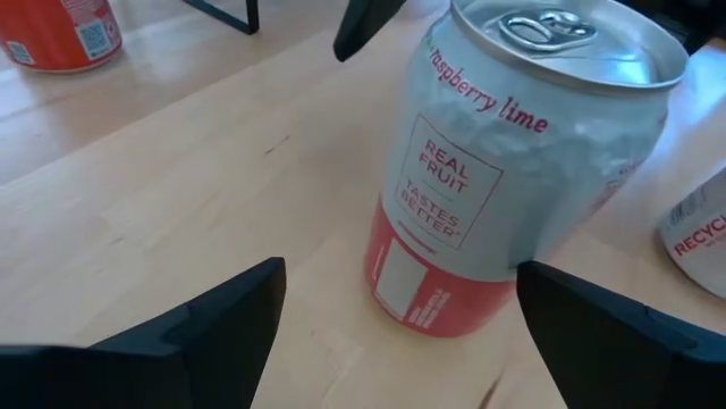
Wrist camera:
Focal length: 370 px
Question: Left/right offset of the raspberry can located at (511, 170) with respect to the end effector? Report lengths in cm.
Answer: Right 2.2 cm.

